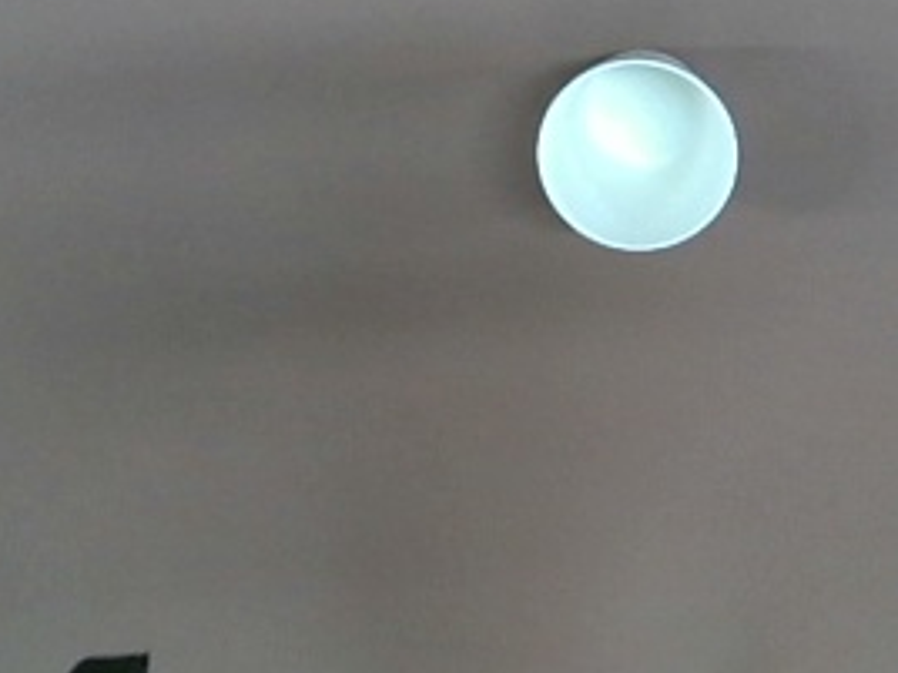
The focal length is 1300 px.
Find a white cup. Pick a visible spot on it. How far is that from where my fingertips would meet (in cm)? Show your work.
Where the fingertips would meet: at (535, 671), depth ~ 16.4 cm
White cup: at (638, 145), depth ~ 56.3 cm
Forward = object depth - fingertip depth = 56.3 - 16.4 = 39.9 cm
Right of the fingertips ~ 1.8 cm
Down from the fingertips ~ -8.3 cm
Distance = sqrt(forward**2 + right**2 + down**2) = sqrt(39.9**2 + 1.8**2 + (-8.3)**2) = 40.8 cm
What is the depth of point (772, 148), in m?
0.577
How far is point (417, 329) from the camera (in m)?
0.606
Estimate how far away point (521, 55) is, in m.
0.570
